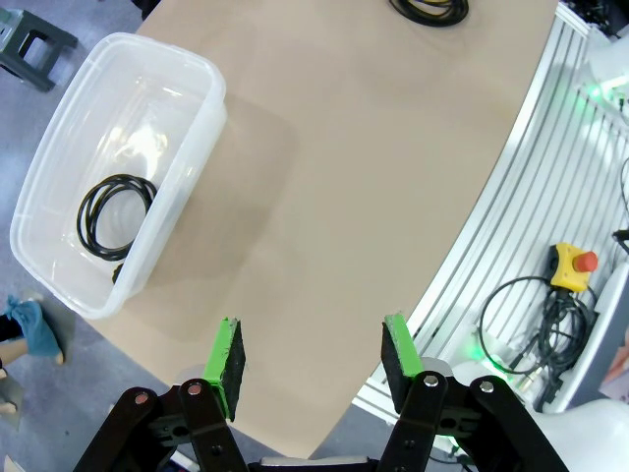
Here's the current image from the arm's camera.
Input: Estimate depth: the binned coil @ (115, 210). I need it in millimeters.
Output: Approximately 464 mm.
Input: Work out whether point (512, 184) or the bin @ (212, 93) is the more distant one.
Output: That would be point (512, 184).
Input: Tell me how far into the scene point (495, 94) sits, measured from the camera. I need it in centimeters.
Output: The camera is 45.7 cm from point (495, 94).
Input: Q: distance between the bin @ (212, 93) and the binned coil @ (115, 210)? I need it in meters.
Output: Straight line: 0.238 m.
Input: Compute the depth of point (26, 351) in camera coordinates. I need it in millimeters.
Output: The camera is 1198 mm from point (26, 351).
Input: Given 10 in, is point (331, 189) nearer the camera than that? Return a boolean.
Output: false
